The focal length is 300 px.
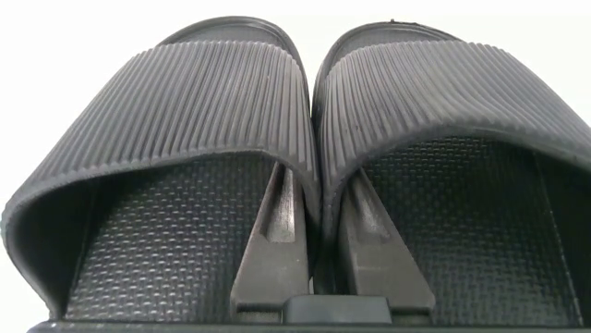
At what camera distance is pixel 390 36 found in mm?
135

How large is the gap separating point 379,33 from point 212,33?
0.247ft

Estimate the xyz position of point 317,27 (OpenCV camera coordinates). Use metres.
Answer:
(0.020, -0.113, 0.249)

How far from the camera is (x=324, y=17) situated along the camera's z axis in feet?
0.817

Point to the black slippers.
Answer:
[222,120]

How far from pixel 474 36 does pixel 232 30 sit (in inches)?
8.21

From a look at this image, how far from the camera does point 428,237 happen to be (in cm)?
9.6

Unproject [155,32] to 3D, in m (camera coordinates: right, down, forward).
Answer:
(-0.119, -0.115, 0.263)

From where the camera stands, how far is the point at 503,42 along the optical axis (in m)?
0.243

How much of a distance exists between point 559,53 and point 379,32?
0.203m

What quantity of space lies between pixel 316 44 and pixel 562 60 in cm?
19.6

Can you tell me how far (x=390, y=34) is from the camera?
13.4 centimetres

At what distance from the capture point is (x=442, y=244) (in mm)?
94

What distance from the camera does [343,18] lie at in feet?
0.813

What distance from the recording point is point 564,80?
0.773 ft
